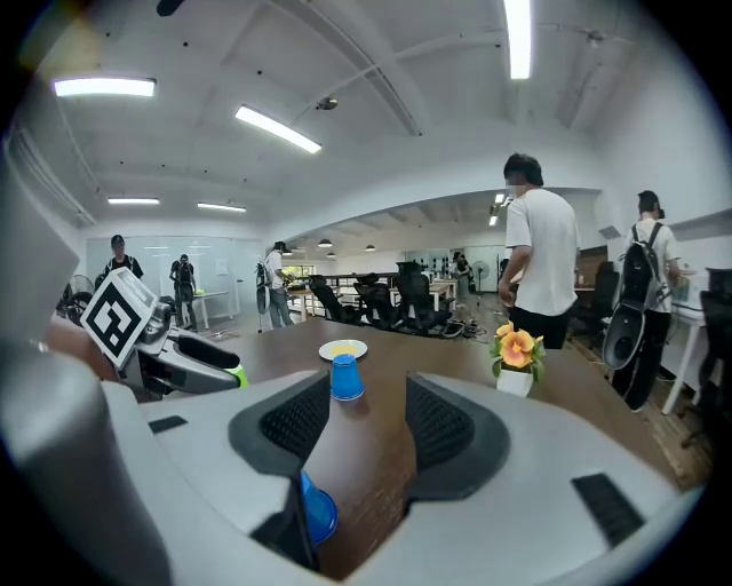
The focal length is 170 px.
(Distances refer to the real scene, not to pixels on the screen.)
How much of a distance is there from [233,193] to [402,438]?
222.03 inches

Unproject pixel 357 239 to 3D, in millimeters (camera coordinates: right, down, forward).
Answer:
(-295, -1534, 5160)

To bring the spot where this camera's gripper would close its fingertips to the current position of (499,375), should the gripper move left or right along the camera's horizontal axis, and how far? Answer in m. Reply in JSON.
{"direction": "right", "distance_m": 0.251}

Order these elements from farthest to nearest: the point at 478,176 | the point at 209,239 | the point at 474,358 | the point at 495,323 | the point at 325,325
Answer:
1. the point at 209,239
2. the point at 495,323
3. the point at 478,176
4. the point at 325,325
5. the point at 474,358

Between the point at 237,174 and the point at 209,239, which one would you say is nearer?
the point at 237,174

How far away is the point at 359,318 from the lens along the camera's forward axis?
7.979 feet

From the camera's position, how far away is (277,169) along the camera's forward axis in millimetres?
3122

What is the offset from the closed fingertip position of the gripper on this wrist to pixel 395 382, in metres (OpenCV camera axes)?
(0.071, 0.159, 0.258)

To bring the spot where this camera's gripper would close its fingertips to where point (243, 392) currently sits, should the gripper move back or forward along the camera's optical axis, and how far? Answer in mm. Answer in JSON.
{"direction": "back", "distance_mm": 49}

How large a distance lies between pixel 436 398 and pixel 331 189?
161.51 inches

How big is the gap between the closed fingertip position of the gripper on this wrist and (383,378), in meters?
0.33

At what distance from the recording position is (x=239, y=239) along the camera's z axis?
14.829ft

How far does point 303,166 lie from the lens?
320.1 centimetres

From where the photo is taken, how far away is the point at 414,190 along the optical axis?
2505 millimetres

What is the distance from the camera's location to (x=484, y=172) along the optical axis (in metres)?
1.87

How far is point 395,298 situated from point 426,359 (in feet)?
6.24

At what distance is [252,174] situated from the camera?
304.7cm

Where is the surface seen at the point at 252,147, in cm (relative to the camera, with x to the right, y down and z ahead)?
(-209.2, -260.5, 226.2)

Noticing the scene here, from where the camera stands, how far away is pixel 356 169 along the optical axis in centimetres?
301.0

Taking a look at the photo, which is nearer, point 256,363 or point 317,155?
point 256,363

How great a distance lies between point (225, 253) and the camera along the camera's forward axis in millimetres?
4260

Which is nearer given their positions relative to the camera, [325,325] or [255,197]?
[325,325]

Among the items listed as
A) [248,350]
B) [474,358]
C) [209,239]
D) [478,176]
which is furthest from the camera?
[209,239]

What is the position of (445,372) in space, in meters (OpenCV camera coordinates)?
(0.194, 0.204, 0.383)

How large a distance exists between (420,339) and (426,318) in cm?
135.7

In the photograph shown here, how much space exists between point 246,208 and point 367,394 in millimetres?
6067

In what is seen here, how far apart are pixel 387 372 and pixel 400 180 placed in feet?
9.98
